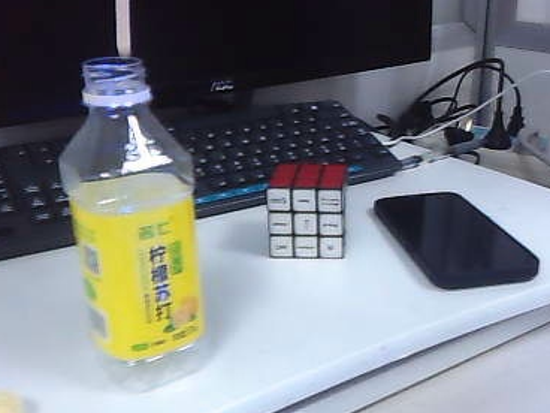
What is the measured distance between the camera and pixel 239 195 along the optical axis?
60.7 centimetres

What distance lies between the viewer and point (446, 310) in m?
0.437

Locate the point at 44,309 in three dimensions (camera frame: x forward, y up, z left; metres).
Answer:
(0.460, -0.069, 0.154)

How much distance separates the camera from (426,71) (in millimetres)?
943

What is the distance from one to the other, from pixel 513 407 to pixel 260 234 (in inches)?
9.44

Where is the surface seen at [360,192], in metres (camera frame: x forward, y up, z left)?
(0.644, 0.014, -0.082)

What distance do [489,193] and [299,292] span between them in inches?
10.00

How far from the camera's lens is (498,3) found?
0.955 metres

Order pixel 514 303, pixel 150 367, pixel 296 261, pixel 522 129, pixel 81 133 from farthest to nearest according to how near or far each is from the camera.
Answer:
pixel 522 129
pixel 296 261
pixel 514 303
pixel 150 367
pixel 81 133

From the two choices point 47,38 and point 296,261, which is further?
point 47,38

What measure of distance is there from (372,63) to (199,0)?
219 mm

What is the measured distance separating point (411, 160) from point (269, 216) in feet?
0.840

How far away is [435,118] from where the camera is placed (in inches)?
35.57

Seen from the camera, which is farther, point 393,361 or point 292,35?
point 292,35

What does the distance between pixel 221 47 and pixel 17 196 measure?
239 millimetres

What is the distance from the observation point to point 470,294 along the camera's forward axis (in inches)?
17.87

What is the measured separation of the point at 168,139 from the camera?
1.104ft

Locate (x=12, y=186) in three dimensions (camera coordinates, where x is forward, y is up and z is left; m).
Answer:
(0.583, 0.016, 0.219)

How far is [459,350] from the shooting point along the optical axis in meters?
0.458

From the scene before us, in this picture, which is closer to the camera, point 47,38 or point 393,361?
point 393,361

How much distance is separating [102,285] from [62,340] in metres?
0.096

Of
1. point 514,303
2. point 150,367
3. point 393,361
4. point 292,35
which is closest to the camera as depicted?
point 150,367

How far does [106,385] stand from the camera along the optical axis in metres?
0.376
